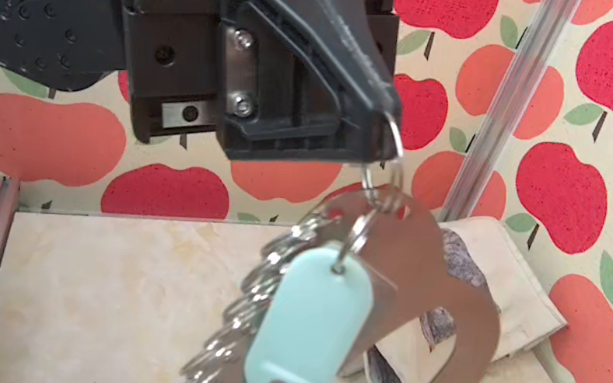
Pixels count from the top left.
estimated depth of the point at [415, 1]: 733 millimeters
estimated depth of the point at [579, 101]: 752 millimeters
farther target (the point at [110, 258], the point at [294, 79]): The point at [110, 258]
